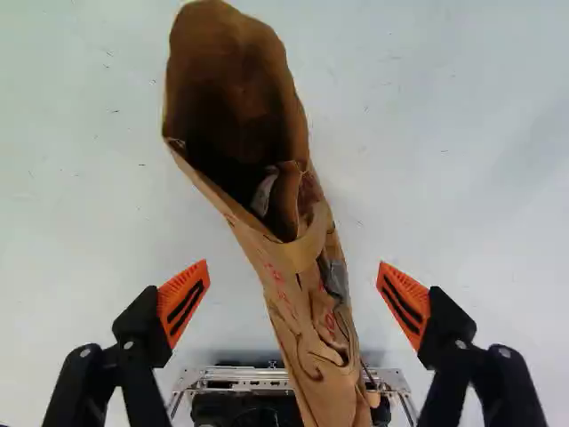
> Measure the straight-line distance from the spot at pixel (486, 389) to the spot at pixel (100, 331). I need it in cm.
80.5 cm
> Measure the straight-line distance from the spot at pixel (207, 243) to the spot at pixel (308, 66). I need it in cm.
38.1 cm
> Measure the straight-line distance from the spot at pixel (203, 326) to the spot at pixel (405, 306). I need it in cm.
55.9 cm
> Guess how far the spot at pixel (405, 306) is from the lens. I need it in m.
0.135 m
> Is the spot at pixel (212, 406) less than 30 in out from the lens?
Yes
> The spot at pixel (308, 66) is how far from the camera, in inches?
13.2 in
